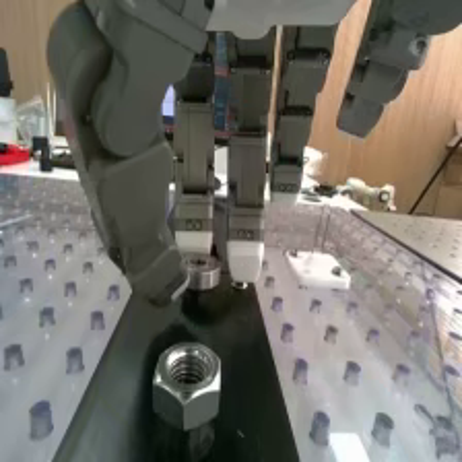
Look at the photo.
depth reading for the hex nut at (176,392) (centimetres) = 7.3
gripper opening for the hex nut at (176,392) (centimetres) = 1.8
